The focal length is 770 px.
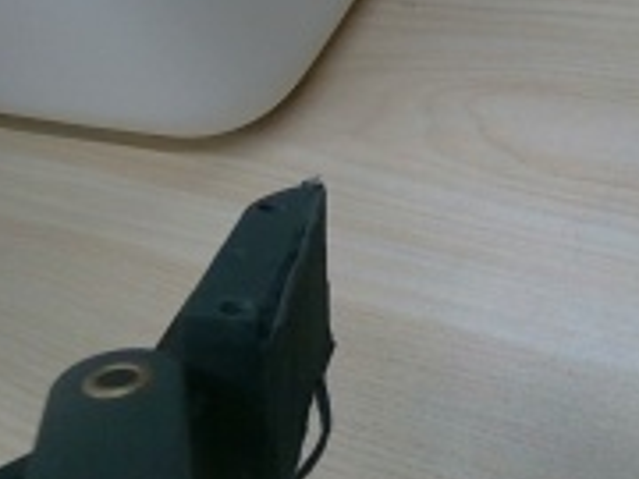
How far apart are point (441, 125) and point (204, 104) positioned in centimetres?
6.4

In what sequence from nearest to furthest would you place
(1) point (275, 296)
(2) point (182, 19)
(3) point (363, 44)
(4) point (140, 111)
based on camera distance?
1. (1) point (275, 296)
2. (2) point (182, 19)
3. (4) point (140, 111)
4. (3) point (363, 44)

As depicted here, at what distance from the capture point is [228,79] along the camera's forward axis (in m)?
0.204

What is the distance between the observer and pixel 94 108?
0.738ft

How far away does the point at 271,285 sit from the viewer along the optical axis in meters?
0.076

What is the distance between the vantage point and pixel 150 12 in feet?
0.608

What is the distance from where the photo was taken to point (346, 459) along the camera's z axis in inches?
6.33

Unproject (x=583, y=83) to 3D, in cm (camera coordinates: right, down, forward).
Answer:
(7.3, -4.3, 20.3)

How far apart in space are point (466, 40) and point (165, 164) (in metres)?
0.097

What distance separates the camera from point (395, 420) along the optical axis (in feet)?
0.533

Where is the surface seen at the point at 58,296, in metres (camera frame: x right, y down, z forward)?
(-0.067, 0.014, 0.213)

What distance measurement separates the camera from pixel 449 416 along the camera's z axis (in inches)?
6.26

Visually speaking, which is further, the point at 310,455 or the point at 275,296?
the point at 310,455

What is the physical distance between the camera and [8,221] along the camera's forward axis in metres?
0.237

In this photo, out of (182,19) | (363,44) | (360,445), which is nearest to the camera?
(360,445)

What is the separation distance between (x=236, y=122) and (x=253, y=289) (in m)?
0.146

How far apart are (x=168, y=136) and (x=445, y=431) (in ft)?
0.387

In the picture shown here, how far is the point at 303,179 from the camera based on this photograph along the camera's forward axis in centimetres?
21.3

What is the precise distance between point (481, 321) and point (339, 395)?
3.5 cm

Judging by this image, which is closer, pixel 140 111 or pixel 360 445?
pixel 360 445

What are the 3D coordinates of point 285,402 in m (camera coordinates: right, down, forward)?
(-0.003, 0.016, 0.076)

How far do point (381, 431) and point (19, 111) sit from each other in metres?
0.156

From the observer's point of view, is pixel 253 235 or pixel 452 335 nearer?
pixel 253 235
